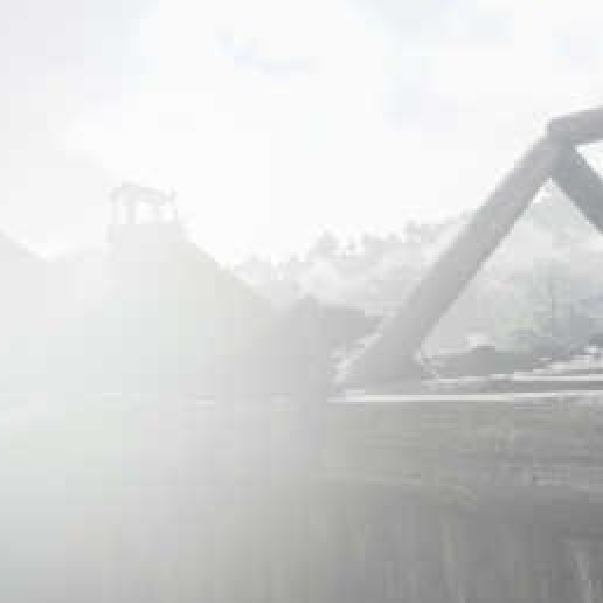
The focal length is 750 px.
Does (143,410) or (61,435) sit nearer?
(143,410)

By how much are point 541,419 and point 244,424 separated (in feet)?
10.4

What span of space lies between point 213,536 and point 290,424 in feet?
5.80

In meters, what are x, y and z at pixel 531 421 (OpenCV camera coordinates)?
(1.47, 0.77, 5.59)

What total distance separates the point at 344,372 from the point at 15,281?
1440 inches

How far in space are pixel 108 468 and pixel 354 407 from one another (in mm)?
4437

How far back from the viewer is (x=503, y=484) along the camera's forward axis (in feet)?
18.6

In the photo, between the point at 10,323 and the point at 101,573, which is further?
the point at 10,323

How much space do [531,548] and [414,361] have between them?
3621mm

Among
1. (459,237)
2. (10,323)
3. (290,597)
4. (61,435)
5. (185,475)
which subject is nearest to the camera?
(290,597)

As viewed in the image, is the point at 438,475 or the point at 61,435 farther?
the point at 61,435

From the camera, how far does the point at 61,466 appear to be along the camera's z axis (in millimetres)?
10672

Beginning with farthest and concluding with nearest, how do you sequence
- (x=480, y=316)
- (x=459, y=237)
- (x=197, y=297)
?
(x=480, y=316) > (x=197, y=297) > (x=459, y=237)

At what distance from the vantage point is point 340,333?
955 centimetres

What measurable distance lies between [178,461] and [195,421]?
49 centimetres

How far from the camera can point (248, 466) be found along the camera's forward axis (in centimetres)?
764

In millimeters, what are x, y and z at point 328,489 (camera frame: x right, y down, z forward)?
(150, 1589, 6904)

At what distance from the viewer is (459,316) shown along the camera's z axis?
67752 millimetres

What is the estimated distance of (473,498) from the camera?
5.85 meters

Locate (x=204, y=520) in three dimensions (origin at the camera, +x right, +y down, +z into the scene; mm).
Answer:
(-1121, 2305, 8323)

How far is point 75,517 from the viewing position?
33.5ft

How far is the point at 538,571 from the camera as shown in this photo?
5.60 m

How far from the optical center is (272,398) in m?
8.09
